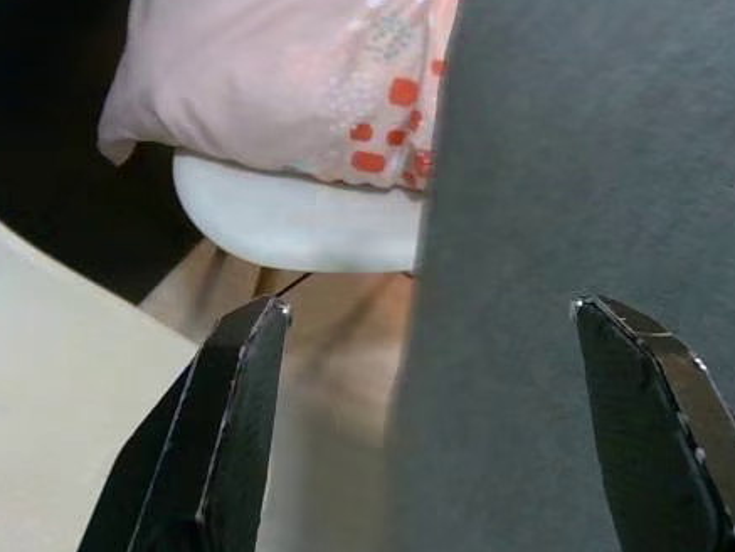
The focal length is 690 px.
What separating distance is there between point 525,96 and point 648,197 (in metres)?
0.061

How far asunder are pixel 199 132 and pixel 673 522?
2.238ft

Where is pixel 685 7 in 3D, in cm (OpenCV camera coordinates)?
(9.3, -7.8, 19.2)

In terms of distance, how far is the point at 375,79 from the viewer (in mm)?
685

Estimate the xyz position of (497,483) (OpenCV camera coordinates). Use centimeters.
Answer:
(4.6, 7.3, 24.8)

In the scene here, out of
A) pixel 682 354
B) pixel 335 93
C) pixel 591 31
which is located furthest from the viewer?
pixel 335 93

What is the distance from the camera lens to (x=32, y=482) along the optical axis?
49.5cm

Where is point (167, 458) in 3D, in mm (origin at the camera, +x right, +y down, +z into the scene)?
(-21, 19, 76)

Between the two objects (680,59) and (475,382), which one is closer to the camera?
(680,59)

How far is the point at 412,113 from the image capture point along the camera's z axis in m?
0.680

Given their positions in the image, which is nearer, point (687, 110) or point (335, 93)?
point (687, 110)

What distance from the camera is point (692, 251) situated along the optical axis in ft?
0.599

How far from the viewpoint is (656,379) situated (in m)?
0.084

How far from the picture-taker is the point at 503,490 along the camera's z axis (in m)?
0.244

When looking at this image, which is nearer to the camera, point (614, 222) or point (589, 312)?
point (589, 312)

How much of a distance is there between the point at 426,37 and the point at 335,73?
0.100m

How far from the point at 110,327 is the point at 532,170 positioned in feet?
1.436

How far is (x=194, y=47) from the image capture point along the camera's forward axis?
0.694m

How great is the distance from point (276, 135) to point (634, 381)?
25.31 inches

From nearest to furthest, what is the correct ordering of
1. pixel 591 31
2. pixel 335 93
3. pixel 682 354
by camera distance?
pixel 682 354
pixel 591 31
pixel 335 93

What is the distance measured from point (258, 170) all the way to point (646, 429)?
2.263ft

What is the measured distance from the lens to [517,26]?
238 mm

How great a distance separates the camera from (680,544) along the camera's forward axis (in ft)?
0.250
